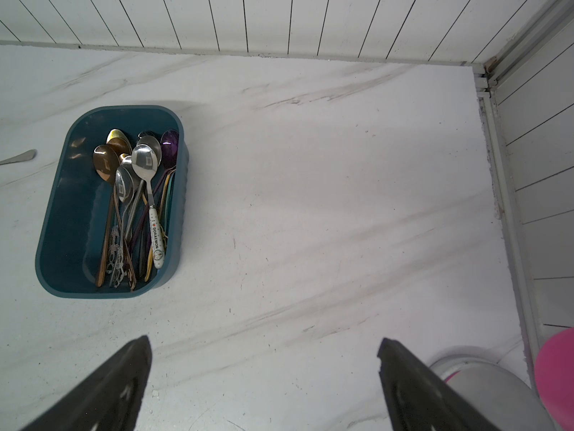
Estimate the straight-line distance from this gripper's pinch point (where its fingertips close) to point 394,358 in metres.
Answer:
0.049

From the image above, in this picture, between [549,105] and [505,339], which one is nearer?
[505,339]

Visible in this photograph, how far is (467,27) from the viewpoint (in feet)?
1.338

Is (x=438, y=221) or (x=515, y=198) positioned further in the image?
(x=515, y=198)

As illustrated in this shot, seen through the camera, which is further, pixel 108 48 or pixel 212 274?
pixel 108 48

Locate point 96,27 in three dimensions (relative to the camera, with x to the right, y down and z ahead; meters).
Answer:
(-0.360, -0.330, 0.420)

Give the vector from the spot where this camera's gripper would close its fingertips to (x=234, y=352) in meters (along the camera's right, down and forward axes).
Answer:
(-0.060, 0.116, 0.213)

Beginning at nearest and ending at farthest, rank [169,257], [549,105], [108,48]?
[169,257] < [549,105] < [108,48]

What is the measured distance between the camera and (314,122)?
413 mm

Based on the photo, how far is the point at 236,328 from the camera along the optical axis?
1.035ft

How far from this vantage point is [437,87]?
1.463ft

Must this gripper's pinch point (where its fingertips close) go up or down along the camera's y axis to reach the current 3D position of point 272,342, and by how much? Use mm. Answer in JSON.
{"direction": "down", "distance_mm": 104}

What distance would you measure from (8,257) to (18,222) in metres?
0.050

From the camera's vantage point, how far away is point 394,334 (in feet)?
1.081

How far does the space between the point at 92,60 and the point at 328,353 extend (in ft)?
2.032

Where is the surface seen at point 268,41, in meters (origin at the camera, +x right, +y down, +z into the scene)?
(-0.036, -0.302, 0.449)

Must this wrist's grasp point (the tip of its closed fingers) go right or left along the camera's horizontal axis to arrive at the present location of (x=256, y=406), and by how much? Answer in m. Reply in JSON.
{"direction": "left", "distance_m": 0.030}

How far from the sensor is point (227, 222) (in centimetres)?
35.4

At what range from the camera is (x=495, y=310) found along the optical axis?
1.142ft

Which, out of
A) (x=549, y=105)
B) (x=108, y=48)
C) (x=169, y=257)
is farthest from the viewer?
(x=108, y=48)

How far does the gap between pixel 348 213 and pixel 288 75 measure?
25.6 centimetres

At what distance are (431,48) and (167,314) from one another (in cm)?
58.5

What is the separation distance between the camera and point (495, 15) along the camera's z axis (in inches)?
15.50

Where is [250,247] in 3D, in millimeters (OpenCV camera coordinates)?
(-55, 43, 347)

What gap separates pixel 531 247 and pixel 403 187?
0.719 feet

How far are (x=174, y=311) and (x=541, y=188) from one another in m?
0.573

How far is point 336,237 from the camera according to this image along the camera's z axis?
0.360m
